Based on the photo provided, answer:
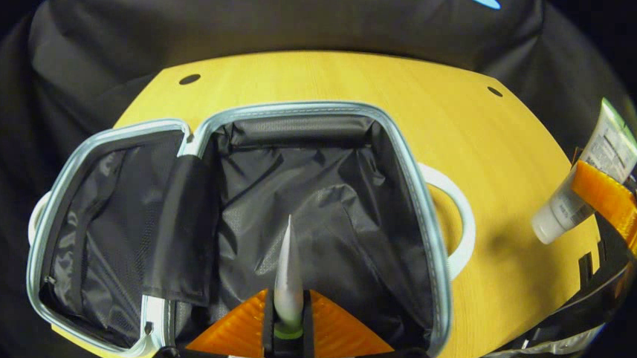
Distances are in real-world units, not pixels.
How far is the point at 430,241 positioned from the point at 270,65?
51.0cm

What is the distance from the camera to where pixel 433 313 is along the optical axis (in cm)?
13.9

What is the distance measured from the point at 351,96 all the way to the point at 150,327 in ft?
1.512

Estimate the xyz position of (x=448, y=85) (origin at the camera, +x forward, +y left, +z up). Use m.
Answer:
(0.482, -0.324, 0.266)

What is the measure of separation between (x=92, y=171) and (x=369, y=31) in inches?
26.79

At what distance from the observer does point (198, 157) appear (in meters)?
0.224

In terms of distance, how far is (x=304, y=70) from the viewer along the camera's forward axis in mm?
467

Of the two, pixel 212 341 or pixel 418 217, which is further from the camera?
pixel 418 217

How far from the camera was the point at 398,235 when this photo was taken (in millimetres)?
208

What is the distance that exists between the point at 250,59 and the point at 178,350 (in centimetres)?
62.3

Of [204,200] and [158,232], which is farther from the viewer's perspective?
[204,200]

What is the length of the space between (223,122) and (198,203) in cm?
11.8

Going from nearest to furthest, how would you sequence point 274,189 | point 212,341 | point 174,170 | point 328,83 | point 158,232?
point 212,341, point 158,232, point 174,170, point 274,189, point 328,83

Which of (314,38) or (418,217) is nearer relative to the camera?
(418,217)

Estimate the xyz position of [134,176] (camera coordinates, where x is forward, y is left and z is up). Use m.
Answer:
(0.243, 0.237, 0.010)

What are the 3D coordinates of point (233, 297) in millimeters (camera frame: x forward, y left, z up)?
(179, 74, -120)

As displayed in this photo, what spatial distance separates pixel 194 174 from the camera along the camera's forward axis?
0.691 feet

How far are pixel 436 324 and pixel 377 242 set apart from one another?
10.8 centimetres

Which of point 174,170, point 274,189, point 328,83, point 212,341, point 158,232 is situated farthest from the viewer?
point 328,83

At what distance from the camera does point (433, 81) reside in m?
0.486

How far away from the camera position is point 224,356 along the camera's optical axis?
0.182 ft

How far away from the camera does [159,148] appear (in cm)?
26.5

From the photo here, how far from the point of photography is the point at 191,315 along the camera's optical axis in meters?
0.139
